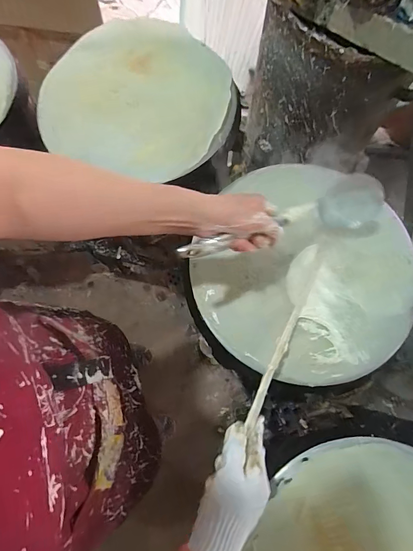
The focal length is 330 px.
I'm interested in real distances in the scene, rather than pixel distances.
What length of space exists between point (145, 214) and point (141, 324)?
3.435 feet

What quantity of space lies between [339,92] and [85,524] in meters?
0.88

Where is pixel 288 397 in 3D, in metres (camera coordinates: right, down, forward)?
(0.162, 0.241, 0.660)

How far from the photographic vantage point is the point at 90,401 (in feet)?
1.43

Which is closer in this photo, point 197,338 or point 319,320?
point 319,320

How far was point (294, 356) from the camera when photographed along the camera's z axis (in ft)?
1.75

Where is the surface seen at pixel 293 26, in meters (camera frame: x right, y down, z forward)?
(0.171, -0.487, 0.653)

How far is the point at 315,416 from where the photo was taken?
0.60 m

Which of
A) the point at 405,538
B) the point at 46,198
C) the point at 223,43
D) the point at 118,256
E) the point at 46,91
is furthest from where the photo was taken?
the point at 223,43

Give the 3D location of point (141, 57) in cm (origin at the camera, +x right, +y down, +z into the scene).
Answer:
(-13.3, -44.5, 68.2)

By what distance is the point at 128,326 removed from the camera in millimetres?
1359

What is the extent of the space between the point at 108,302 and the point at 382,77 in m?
1.16

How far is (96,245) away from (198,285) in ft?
2.19

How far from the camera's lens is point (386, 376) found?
1002mm

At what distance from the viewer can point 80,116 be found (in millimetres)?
659

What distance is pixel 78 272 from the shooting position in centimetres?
139.3

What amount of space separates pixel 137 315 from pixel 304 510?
1.00m

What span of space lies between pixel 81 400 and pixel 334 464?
0.37 m

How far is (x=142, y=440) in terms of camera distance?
644mm

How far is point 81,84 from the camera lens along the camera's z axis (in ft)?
2.18

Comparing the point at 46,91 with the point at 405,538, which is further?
the point at 46,91

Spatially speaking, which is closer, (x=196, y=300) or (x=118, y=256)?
(x=196, y=300)

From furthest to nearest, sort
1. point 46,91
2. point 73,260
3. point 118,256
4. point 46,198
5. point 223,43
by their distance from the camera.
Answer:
1. point 73,260
2. point 223,43
3. point 118,256
4. point 46,91
5. point 46,198
